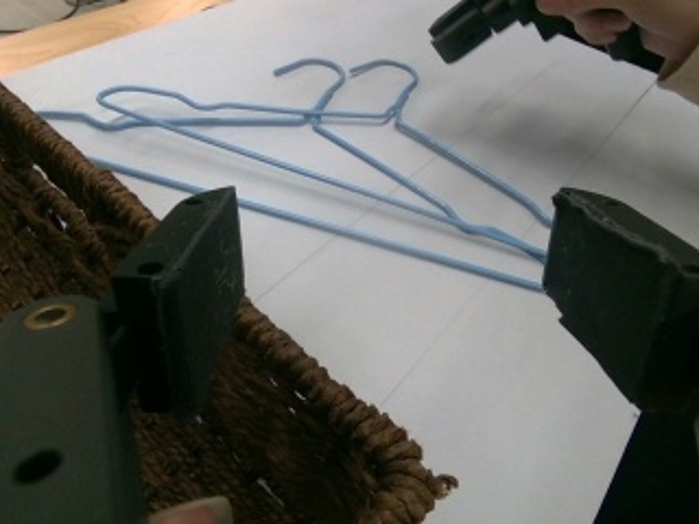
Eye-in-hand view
Q1. Which has the lower depth value, the point at (x=70, y=311) or the point at (x=483, y=424)?
A1. point at (x=70, y=311)

Q2. Less than 0.2 m between the lens and the point at (x=593, y=101)? (Y/N)
A2. N

Q3. Estimate the camera's range to the point at (x=129, y=335). Answer in meters. Just the number.
A3. 0.079

Q4. Which sits closer to the camera, the point at (x=374, y=501) or the point at (x=16, y=147), in this frame?
A4. point at (x=374, y=501)

